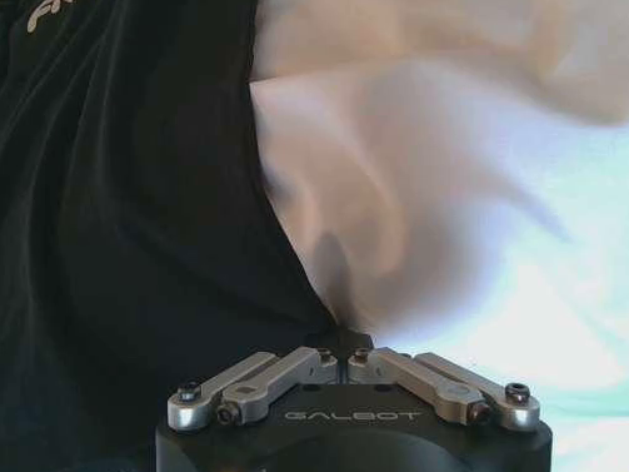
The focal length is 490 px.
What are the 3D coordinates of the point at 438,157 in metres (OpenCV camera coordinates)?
(0.045, -0.029, 0.178)

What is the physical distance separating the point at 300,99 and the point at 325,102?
12 mm

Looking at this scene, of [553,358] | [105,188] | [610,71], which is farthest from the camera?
[105,188]

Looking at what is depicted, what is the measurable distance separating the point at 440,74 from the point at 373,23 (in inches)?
2.26

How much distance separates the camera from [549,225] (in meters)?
0.17

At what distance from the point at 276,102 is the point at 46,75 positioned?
26.3 cm

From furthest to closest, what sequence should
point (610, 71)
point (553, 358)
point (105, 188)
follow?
point (105, 188)
point (553, 358)
point (610, 71)

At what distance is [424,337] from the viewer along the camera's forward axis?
198 millimetres

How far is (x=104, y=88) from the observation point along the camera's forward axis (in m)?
0.29

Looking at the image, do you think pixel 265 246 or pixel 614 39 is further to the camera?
pixel 265 246

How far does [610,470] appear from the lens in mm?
268

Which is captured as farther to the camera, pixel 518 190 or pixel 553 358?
pixel 553 358

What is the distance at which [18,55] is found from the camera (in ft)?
1.56

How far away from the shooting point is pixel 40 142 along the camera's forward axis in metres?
0.34

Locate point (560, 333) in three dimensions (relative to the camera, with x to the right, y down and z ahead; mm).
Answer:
(98, 39, 194)

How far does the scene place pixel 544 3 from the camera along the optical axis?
17.6 centimetres

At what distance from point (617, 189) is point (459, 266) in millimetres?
58

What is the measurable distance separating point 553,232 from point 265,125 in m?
0.12

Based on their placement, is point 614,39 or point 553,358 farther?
point 553,358

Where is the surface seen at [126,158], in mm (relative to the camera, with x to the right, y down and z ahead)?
(-97, -40, 251)

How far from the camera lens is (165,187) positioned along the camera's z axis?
0.769 feet

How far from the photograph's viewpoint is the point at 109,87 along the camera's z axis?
0.27 metres

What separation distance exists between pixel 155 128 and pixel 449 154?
6.15 inches
